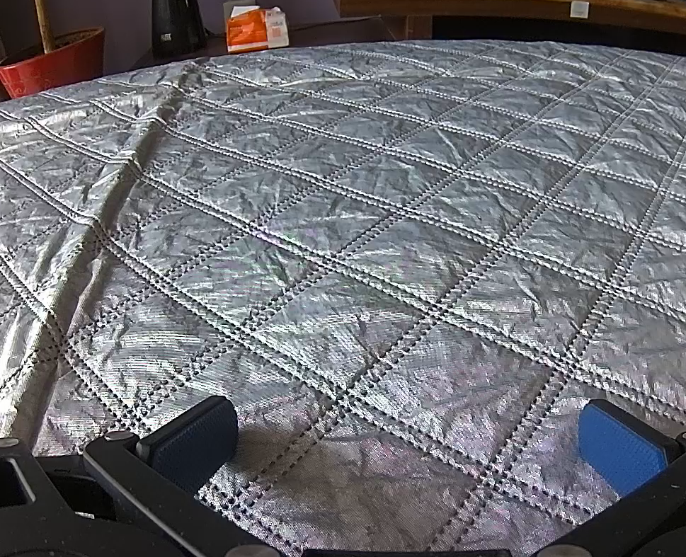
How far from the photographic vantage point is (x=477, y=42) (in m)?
0.42

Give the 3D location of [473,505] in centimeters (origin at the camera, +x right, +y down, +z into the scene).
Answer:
(3.3, 6.2, 10.9)

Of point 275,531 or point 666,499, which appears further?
point 275,531

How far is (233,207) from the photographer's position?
22.1 cm

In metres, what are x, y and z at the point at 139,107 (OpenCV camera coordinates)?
(-0.183, -0.146, 0.355)

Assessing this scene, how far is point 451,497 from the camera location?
0.11 m

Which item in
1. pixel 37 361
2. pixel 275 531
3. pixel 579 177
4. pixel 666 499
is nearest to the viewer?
pixel 666 499

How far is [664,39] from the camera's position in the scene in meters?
0.66

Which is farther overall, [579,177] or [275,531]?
[579,177]

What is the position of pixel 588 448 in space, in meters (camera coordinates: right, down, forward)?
(0.067, 0.048, 0.108)

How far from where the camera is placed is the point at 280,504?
0.12 meters

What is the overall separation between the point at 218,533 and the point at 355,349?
93 mm

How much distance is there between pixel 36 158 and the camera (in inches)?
12.22

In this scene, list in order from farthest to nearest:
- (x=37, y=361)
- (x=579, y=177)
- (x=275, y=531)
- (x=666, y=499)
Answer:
(x=579, y=177), (x=37, y=361), (x=275, y=531), (x=666, y=499)

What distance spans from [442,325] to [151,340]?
0.352ft

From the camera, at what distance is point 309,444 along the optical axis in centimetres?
12.9

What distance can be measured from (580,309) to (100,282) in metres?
0.20

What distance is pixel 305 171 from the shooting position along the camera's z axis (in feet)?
0.79

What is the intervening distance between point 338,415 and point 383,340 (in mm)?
32

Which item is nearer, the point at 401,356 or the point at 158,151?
the point at 401,356

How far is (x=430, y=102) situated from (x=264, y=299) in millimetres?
203

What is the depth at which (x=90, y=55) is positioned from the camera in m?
0.66

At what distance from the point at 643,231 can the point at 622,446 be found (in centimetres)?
12.8
